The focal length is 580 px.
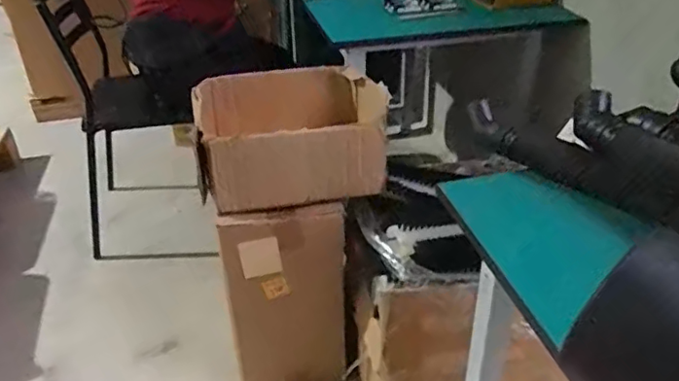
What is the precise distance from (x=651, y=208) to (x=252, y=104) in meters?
0.96

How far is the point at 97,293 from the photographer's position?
1797mm

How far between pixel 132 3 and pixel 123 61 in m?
0.22

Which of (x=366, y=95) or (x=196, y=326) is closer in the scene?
(x=366, y=95)

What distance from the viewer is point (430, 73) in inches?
99.28

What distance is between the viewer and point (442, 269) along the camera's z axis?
1.08 metres

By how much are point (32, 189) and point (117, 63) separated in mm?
692

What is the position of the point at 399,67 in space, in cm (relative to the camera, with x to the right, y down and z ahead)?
(25.3, -52.0, 246.8)

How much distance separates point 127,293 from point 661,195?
5.053ft

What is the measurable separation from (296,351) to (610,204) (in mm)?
898

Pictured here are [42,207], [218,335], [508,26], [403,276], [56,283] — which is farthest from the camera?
[42,207]

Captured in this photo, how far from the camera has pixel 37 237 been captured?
1982 mm

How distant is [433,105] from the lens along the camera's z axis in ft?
8.73

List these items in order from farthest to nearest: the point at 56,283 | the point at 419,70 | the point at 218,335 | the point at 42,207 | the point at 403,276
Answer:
the point at 419,70 → the point at 42,207 → the point at 56,283 → the point at 218,335 → the point at 403,276

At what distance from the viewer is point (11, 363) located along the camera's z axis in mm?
1645

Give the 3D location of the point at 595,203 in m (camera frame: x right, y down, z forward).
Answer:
(0.337, 0.017, 0.769)

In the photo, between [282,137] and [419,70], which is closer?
[282,137]

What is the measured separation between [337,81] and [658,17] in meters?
0.67

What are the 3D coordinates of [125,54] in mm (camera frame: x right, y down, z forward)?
(-700, -443, 1907)

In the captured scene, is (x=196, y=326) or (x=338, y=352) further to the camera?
(x=196, y=326)

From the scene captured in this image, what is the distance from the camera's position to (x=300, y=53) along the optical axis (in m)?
2.29

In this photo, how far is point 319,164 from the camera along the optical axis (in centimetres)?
116.0

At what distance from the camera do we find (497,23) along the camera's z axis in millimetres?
1346
